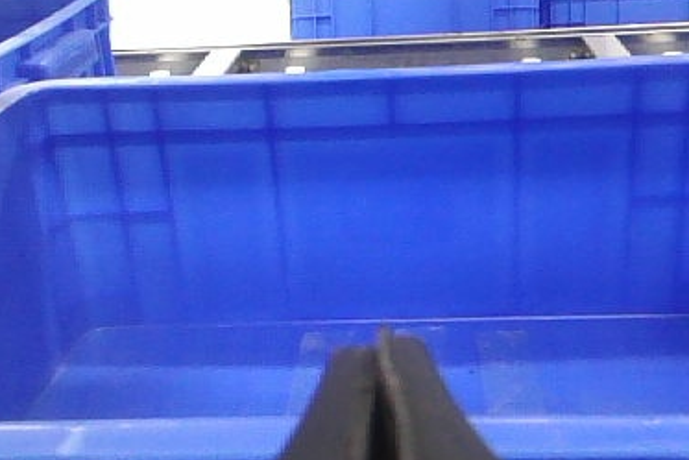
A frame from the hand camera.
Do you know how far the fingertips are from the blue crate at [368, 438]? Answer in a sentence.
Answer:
The blue crate at [368, 438] lies roughly 2.7 centimeters from the fingertips.
